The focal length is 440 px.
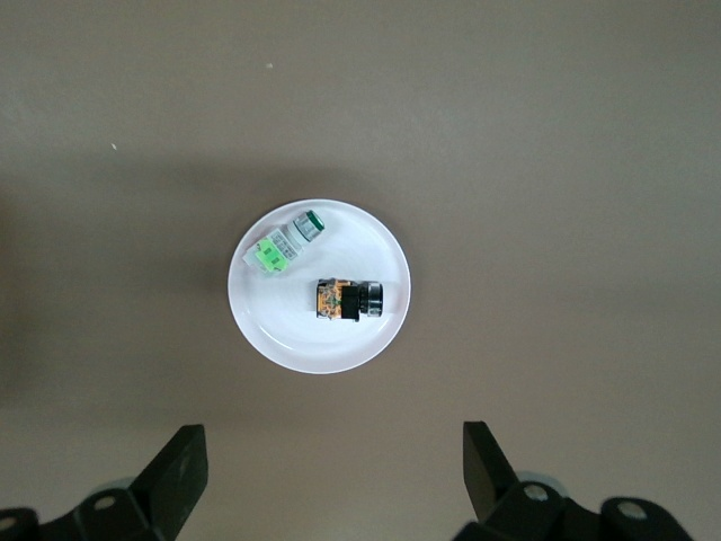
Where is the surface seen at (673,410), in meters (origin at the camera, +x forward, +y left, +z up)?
(0.519, -0.373, -0.167)

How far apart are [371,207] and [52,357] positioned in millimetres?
377

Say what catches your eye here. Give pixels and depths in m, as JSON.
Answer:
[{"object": "pink plate", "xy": [282, 248], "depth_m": 0.417}]

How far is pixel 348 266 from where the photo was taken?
0.454 meters

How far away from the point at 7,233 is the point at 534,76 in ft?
1.775

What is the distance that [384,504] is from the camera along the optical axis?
20.93 inches

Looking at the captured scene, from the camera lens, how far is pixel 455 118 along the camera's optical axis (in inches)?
16.70

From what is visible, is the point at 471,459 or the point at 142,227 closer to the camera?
the point at 471,459

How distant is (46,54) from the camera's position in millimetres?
392

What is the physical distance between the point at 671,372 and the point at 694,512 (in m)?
0.209

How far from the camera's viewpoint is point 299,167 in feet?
1.405

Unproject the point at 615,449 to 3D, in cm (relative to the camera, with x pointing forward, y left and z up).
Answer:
(52.9, -30.9, -21.7)

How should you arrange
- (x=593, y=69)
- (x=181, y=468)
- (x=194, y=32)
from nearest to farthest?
(x=181, y=468) < (x=194, y=32) < (x=593, y=69)

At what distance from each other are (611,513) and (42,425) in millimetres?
579

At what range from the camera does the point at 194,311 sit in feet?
1.507

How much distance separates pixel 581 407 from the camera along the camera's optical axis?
51.2 centimetres

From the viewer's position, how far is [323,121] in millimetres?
419

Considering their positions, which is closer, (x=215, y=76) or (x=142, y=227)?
(x=215, y=76)
